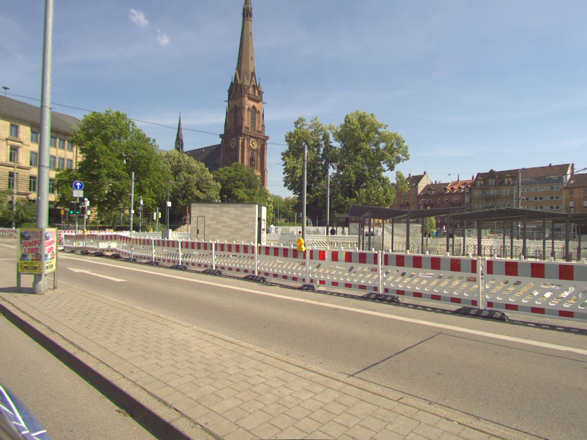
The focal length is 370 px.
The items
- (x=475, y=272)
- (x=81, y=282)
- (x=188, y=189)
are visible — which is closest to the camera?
(x=475, y=272)

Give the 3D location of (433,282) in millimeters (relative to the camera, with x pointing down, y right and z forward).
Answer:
(2080, 4842, 12562)

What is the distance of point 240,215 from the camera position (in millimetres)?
19920

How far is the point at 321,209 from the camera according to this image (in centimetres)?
6051

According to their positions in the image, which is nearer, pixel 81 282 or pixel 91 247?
pixel 81 282

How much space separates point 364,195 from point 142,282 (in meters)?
50.0

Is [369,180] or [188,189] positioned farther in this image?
[188,189]

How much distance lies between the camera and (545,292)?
868 centimetres

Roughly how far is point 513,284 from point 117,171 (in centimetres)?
5874

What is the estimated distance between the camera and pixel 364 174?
181 ft

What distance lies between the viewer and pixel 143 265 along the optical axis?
50.8 feet

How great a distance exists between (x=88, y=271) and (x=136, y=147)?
5469 cm

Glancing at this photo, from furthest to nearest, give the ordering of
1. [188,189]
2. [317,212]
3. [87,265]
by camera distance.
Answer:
[188,189]
[317,212]
[87,265]

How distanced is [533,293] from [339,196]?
4717 centimetres

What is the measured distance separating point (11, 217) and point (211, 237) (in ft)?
158

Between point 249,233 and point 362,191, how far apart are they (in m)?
39.2

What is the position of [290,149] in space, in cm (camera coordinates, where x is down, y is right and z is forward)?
(-1225, -46, 6548)

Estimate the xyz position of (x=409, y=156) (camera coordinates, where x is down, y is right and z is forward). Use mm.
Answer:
(-9792, 18383, 57608)

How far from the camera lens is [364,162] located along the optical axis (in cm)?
5632

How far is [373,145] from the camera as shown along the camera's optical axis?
59.4m

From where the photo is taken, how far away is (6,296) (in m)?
6.85

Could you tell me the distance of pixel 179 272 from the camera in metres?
13.1

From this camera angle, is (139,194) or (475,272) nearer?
(475,272)
